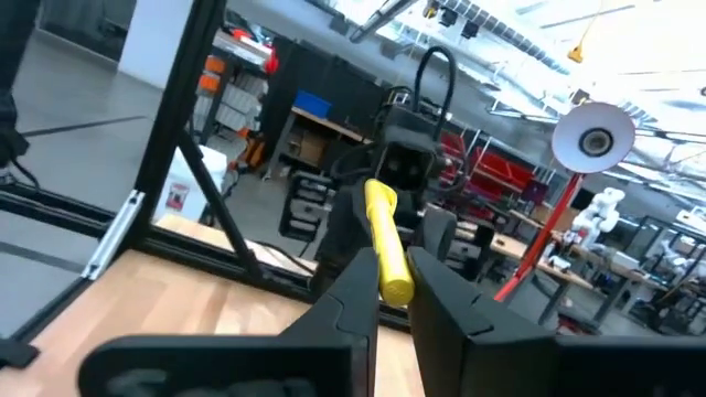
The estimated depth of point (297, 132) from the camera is 4.15 metres.
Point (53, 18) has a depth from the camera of 4.72 metres.
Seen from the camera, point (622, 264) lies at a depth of 3.23 metres.
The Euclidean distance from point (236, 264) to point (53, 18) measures 6.10 metres.
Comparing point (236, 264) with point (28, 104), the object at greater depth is point (28, 104).
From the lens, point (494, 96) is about 4.87 metres away.
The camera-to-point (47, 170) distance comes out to 2.29 metres.
